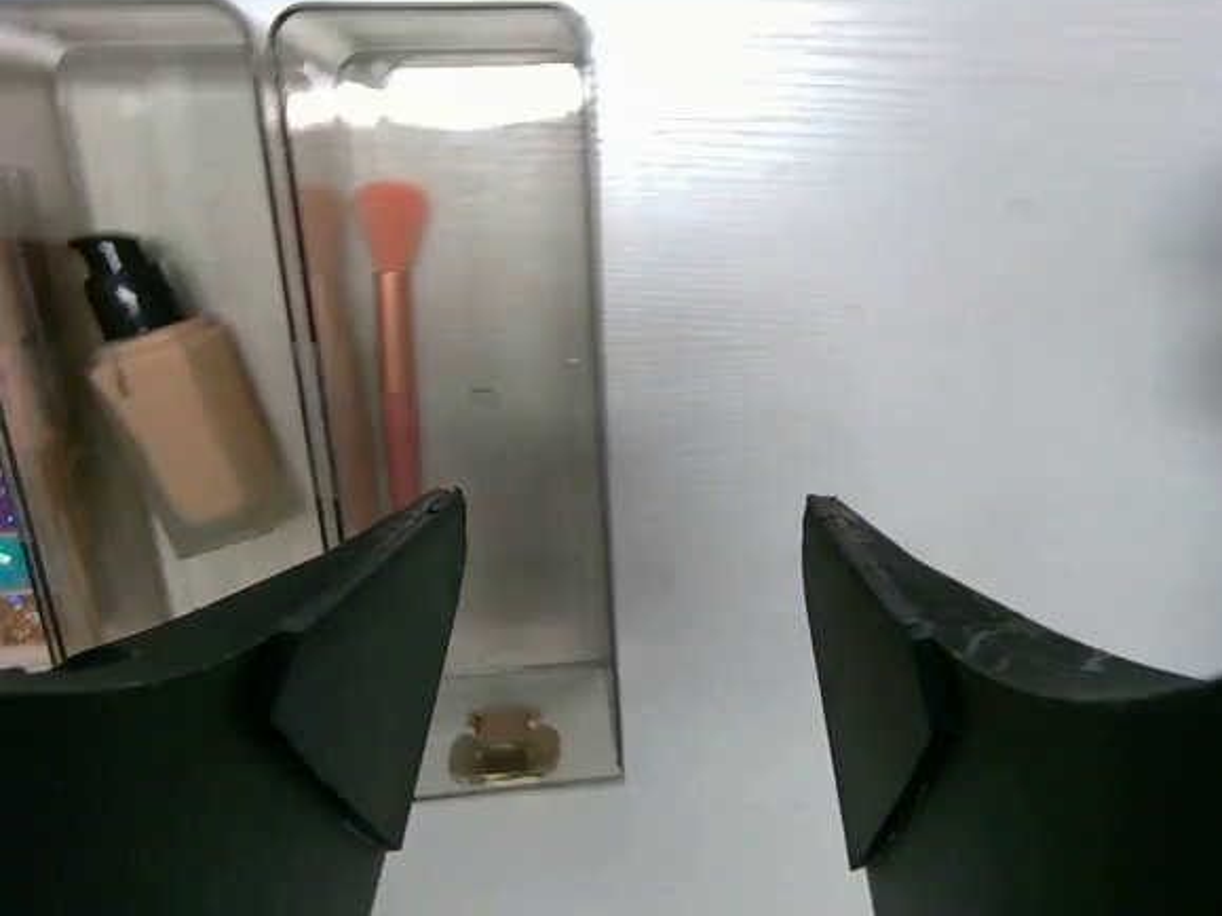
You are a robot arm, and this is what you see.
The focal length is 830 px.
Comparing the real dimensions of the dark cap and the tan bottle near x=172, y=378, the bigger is the tan bottle.
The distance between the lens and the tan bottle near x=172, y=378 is 24.4 cm.
